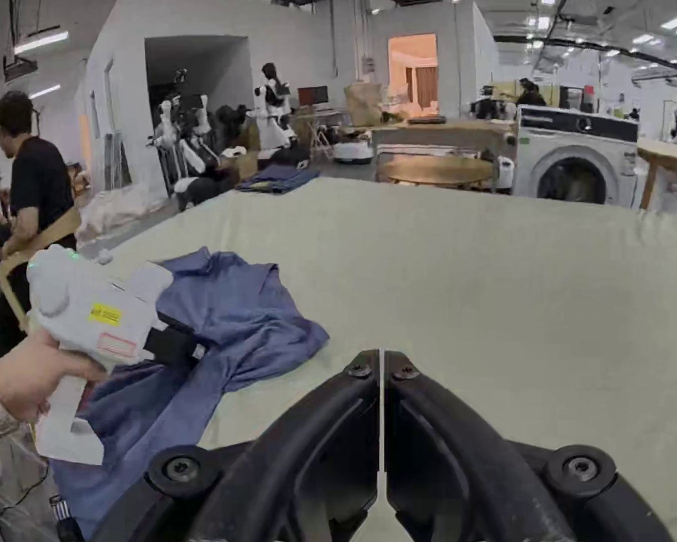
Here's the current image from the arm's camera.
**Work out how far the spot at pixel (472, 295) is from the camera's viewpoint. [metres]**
0.411 metres.

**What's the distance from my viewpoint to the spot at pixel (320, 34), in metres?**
That's 4.612 metres.

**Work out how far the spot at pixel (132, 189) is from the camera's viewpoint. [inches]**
Estimated at 121.8 inches.

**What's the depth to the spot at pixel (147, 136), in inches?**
Maybe 117.8 inches.

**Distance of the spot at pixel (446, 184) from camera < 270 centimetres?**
yes

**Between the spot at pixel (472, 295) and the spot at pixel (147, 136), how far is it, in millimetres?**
Somewhere around 4190 millimetres.

